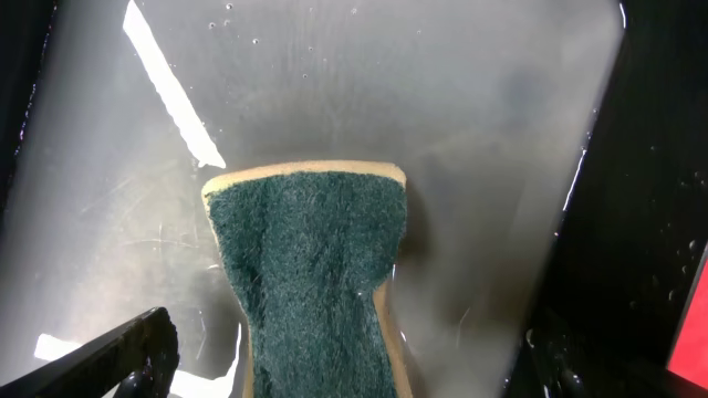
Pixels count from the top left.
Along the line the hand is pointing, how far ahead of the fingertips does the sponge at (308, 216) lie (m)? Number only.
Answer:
0.009
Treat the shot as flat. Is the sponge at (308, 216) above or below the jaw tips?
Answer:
above
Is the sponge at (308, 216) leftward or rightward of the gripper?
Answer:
left
